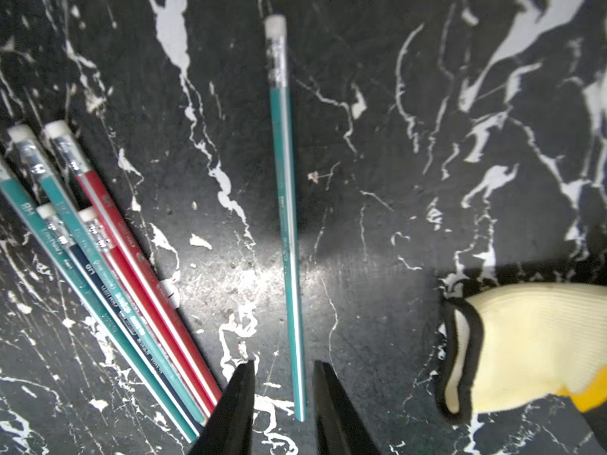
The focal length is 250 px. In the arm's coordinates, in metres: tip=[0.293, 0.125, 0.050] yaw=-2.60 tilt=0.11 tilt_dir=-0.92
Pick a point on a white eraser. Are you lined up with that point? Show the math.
White eraser: pixel (274, 22)
Going straight down, the gripper lands at: (287, 312)
Offset right in the image: about -0.006 m
Offset up in the image: about 0.113 m
Image right, in the arm's axes = (cos(yaw), sin(yaw)) = (cos(-2.60), sin(-2.60)) = (-0.857, -0.516)
Image up, in the arm's axes = (-sin(yaw), cos(yaw)) = (0.516, -0.857)
Move = offset right * image right + offset up * image up = -0.006 * (-0.857, -0.516) + 0.113 * (0.516, -0.857) = (0.063, -0.094) m
Target = tip + move = (0.293, 0.125) + (0.063, -0.094) = (0.356, 0.031) m
Distance to move = sqrt(0.063^2 + (-0.094)^2) = 0.113 m
Lined up (within 0.02 m)? 0.113 >= 0.02, so no
